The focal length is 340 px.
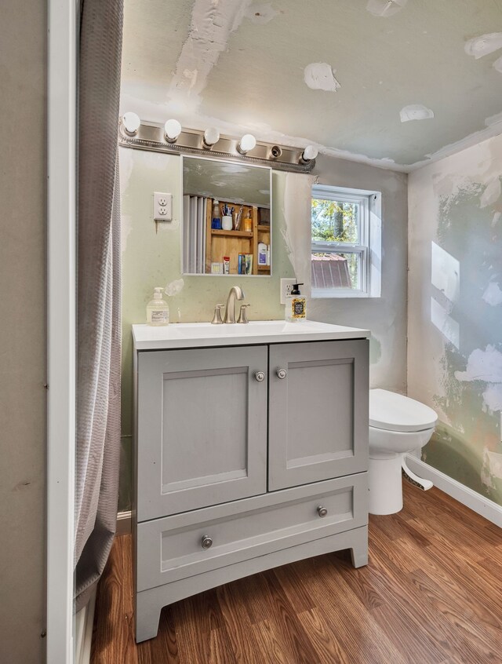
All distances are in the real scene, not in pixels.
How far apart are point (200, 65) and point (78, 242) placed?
3.22ft

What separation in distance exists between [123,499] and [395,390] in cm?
165

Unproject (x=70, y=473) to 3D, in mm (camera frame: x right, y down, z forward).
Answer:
(-265, 207, 494)

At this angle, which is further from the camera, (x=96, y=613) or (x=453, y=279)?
(x=453, y=279)

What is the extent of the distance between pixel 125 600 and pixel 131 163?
170 centimetres

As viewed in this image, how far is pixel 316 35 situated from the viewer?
1.06 meters

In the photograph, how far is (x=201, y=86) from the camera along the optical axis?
4.29 ft

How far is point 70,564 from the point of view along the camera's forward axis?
51 cm

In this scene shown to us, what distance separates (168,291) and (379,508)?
1.47 metres

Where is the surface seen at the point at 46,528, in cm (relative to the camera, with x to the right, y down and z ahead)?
(-29, 28, 48)

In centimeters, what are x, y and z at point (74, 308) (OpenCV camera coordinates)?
(-29, -4, 55)

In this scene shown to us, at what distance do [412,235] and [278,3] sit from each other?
1484mm

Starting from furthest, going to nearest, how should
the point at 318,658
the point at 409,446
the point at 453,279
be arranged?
the point at 453,279
the point at 409,446
the point at 318,658

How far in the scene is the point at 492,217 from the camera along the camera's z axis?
5.33 ft

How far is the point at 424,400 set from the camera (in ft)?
6.66

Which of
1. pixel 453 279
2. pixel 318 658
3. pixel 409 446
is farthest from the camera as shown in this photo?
pixel 453 279

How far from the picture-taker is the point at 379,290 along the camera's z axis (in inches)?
80.5

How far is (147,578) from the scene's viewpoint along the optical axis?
1008mm

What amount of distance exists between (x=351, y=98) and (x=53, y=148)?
134 centimetres

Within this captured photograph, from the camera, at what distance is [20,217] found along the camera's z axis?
18.1 inches

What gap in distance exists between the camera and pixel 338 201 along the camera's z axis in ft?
6.48

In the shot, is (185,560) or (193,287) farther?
(193,287)

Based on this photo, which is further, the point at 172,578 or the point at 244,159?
the point at 244,159
